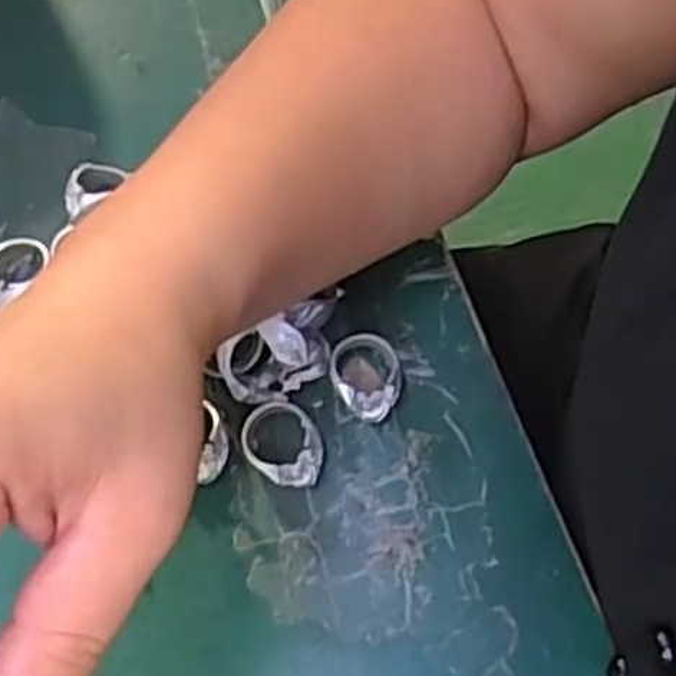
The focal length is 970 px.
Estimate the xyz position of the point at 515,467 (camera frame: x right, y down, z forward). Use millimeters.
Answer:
(61, 45, 330)

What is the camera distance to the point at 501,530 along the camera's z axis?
0.322 m

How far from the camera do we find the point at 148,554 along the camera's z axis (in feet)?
0.669

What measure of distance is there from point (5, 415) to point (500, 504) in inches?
7.44

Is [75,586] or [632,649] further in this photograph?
[632,649]

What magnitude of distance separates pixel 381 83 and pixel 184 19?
14.6 cm

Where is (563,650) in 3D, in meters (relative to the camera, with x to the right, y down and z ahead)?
(0.072, 0.100, 0.305)

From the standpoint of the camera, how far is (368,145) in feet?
0.959

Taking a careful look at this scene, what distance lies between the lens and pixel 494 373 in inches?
13.44

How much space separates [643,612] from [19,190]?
0.905ft

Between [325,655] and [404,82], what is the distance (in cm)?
18.3

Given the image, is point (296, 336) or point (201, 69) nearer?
point (296, 336)

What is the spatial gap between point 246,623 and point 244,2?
25.2cm

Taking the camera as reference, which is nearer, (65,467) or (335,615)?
(65,467)

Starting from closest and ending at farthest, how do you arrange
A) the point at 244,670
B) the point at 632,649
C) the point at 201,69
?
the point at 632,649 → the point at 244,670 → the point at 201,69

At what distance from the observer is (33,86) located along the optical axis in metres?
0.402

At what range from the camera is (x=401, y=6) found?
30.7 centimetres

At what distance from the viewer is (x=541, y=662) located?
30.4 cm

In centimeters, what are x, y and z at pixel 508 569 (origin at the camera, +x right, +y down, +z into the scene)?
(5.7, 7.7, 31.7)

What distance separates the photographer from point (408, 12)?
306mm

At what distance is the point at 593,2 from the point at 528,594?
185mm

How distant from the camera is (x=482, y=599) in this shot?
0.313 meters

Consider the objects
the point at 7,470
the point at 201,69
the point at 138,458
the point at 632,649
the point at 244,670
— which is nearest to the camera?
the point at 7,470
